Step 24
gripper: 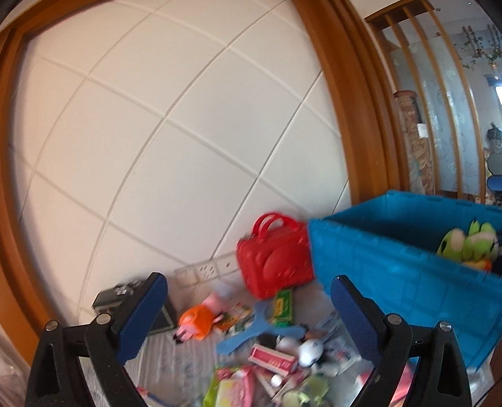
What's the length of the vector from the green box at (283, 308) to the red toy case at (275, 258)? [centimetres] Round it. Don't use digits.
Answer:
Seventeen centimetres
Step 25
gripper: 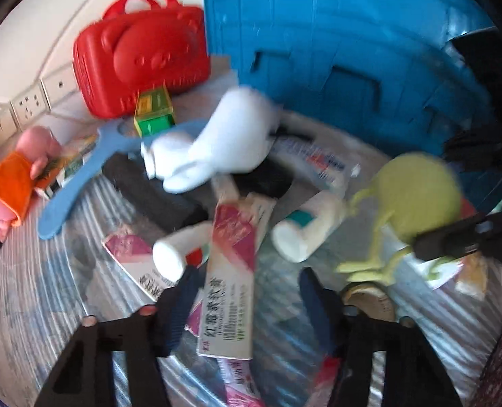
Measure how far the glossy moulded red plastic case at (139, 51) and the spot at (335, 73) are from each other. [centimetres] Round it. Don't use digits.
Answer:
Thirty-three centimetres
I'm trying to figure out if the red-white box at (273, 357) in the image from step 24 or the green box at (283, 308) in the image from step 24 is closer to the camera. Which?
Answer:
The red-white box
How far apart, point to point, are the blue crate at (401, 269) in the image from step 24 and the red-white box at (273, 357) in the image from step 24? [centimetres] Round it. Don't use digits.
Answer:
Thirty-four centimetres
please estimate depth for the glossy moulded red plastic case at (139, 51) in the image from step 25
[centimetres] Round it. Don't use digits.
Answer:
Twenty-seven centimetres
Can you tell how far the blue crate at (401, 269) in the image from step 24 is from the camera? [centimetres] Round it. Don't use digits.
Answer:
Twenty-eight centimetres
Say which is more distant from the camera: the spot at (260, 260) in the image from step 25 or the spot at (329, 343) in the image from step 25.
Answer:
The spot at (260, 260) in the image from step 25
